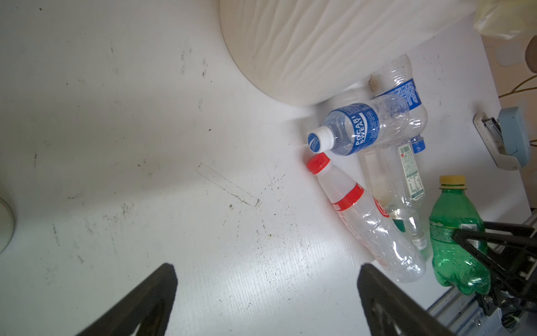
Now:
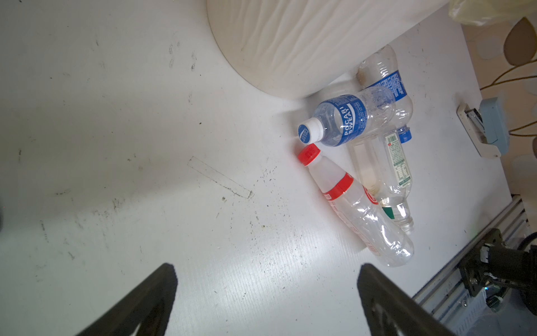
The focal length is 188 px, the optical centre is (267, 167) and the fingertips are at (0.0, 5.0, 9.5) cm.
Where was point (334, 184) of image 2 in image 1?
[344, 195]
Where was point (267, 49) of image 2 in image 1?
[279, 58]
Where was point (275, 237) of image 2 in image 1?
[281, 246]
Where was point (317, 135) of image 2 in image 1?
[327, 144]
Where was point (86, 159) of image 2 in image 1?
[97, 163]
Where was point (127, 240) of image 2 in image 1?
[135, 245]
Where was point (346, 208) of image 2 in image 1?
[355, 220]
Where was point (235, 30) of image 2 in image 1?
[248, 38]
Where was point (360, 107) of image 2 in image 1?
[373, 116]
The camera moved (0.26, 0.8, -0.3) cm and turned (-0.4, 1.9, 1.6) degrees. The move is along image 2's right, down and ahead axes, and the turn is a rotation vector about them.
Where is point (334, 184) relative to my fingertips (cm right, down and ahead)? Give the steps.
Same point in image 1: (344, 195)
Lens distortion: small
Without the rotation = (344, 195) rotated by (0.4, -1.9, -1.6) degrees = (337, 191)
Disparity in y = 191 - 184 = 7 px, too small to triangulate
Depth: about 25.2 cm
Right of the camera = (x - centre x) * depth / focal length = (334 - 267) * 25.2 / 188 = 9.0 cm
Down from the camera = (y - centre y) * depth / focal length = (184 - 167) * 25.2 / 188 = 2.3 cm
Offset = (right, down, depth) - fingertips = (9.0, 2.3, 25.2) - (0.0, 5.0, 9.5) = (9.0, -2.7, 15.7) cm
Between the fingers? no
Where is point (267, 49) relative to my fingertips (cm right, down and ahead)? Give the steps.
Same point in image 1: (279, 58)
Lens distortion: small
Without the rotation = (279, 58) rotated by (0.4, -1.9, -1.6) degrees = (270, 56)
Disparity in y = 56 - 49 = 7 px, too small to triangulate
Depth: about 19.6 cm
Right of the camera: about 0.0 cm
Down from the camera: about -11.5 cm
Offset = (right, down, depth) - fingertips = (0.0, -11.5, 19.6) - (0.0, 5.0, 9.5) = (0.0, -16.5, 10.1) cm
Between the fingers? no
